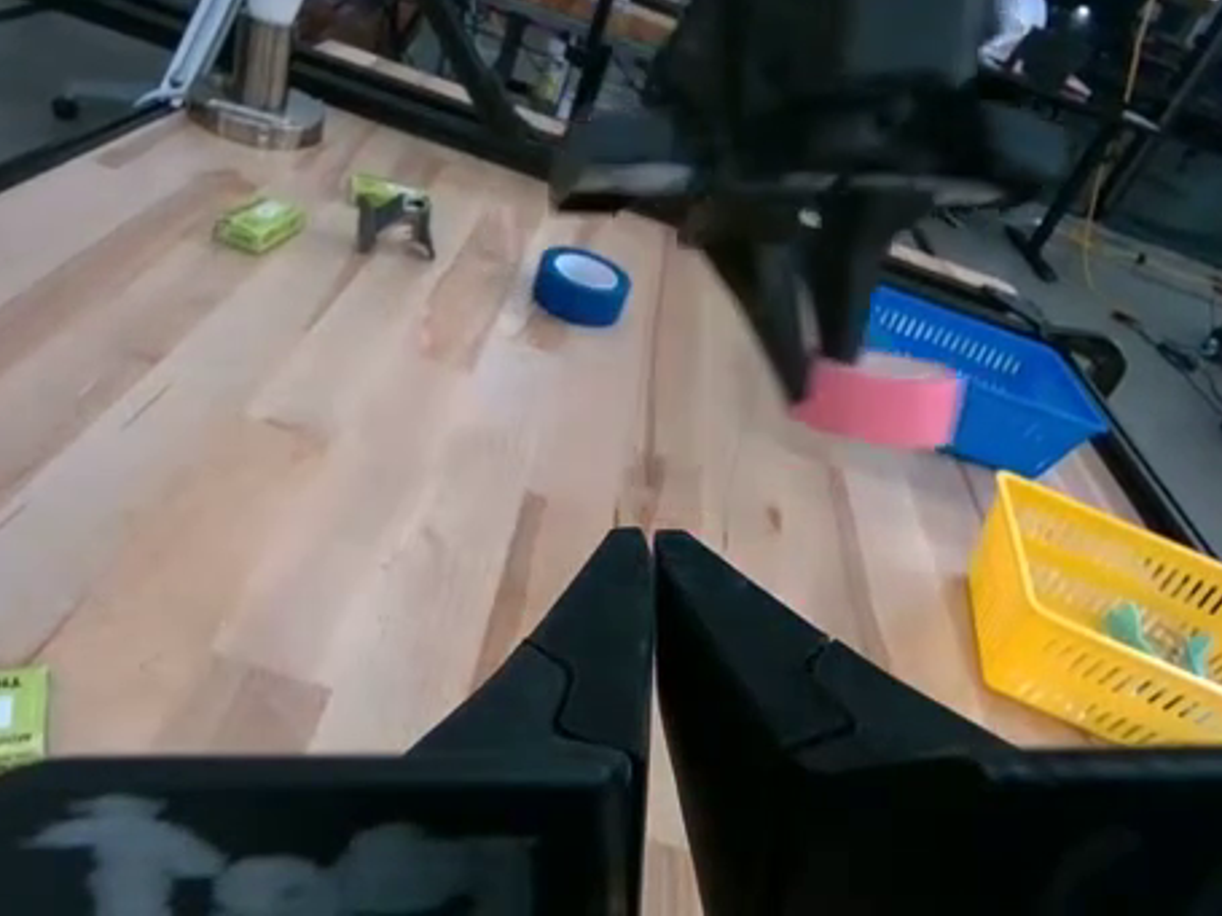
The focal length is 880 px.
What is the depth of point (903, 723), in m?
0.061
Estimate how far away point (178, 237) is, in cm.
48.7
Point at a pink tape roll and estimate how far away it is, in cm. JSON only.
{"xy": [887, 401], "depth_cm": 30.3}
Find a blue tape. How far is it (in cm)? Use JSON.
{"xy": [581, 286], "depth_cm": 54.5}
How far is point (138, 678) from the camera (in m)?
0.272
